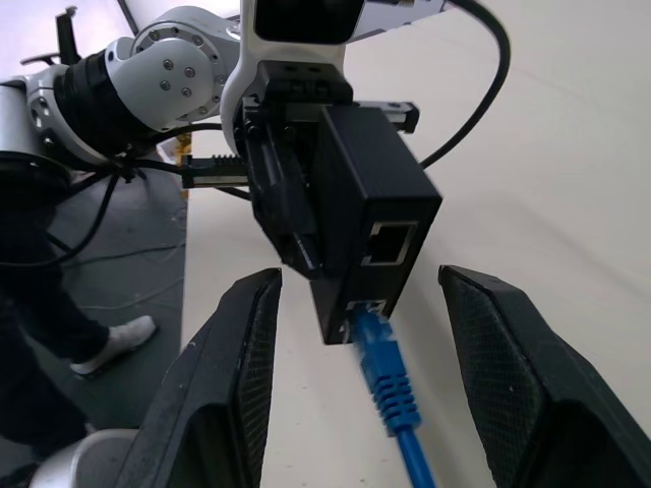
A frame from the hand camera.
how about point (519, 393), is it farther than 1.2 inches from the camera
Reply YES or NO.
YES
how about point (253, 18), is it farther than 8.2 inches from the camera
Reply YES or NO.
NO
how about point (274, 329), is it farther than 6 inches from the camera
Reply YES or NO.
NO
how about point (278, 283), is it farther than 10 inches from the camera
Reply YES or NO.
NO
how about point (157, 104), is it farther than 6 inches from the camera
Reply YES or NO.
YES
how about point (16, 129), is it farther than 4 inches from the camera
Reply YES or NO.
YES
